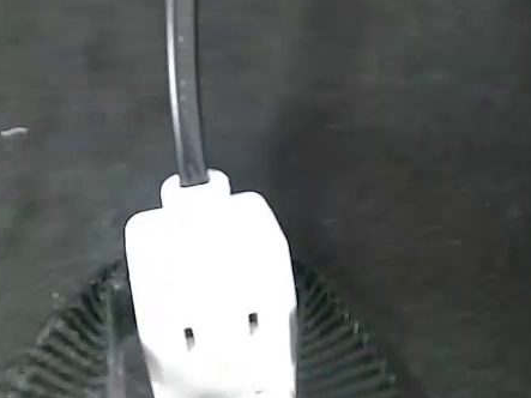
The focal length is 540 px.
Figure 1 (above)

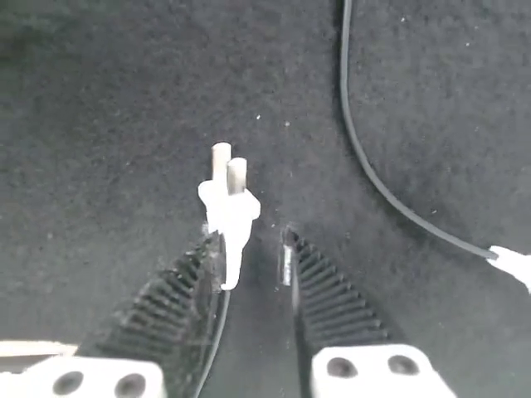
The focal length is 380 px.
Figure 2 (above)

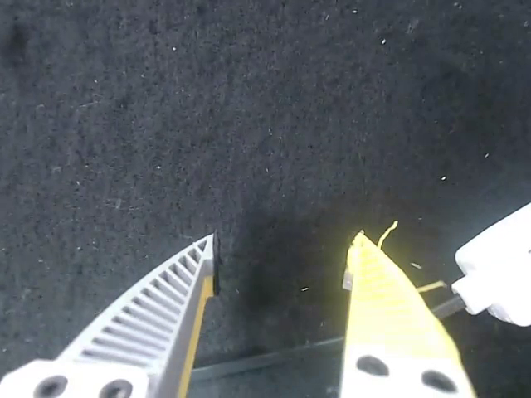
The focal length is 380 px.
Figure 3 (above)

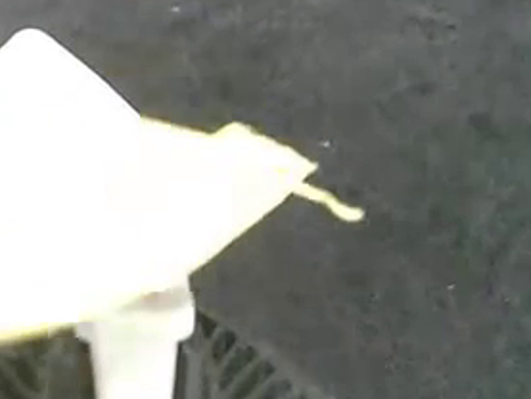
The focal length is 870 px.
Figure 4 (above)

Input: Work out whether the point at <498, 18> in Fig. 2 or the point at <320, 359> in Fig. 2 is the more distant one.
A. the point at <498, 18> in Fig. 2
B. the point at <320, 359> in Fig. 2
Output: A
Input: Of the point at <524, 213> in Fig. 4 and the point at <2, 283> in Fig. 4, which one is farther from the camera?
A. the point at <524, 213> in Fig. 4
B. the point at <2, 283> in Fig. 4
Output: A
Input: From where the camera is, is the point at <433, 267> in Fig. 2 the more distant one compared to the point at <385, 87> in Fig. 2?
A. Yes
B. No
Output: A
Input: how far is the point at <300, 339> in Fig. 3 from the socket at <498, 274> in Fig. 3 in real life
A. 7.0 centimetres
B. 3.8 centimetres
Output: A
